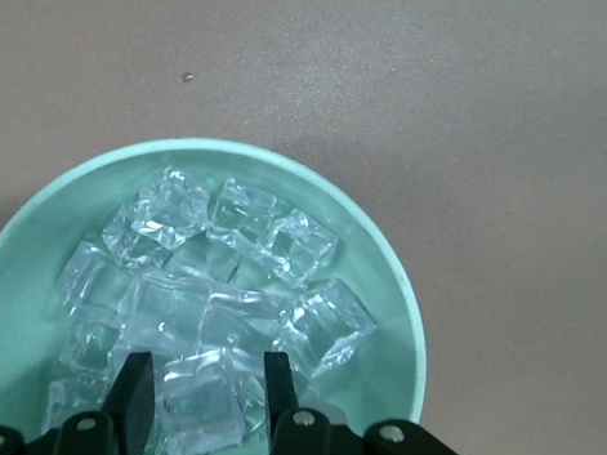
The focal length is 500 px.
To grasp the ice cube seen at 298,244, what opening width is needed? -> Approximately 22 mm
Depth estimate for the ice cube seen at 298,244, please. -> Approximately 170 mm
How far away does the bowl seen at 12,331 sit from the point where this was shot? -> Approximately 158 mm
